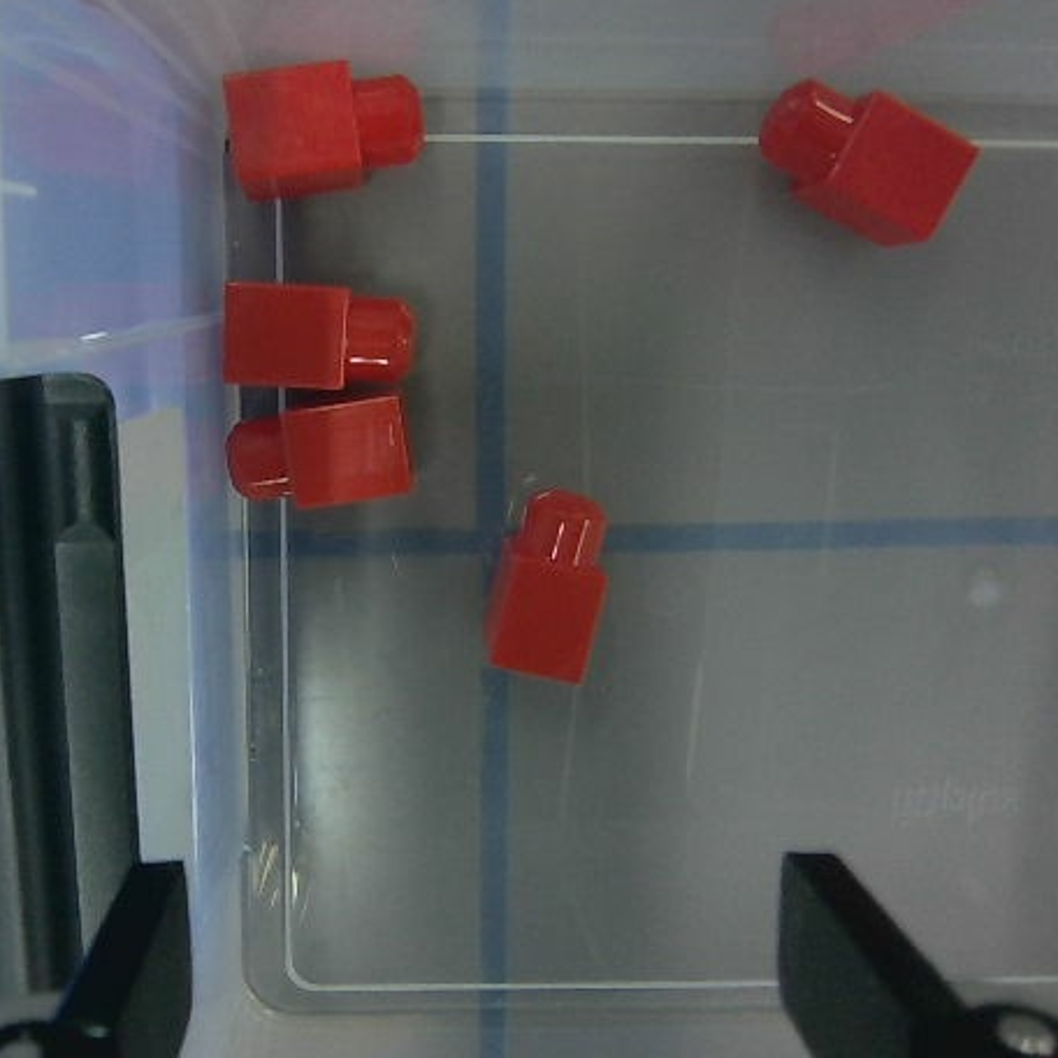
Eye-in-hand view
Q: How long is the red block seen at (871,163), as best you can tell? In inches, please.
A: 2.4
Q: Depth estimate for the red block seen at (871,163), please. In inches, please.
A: 12.5
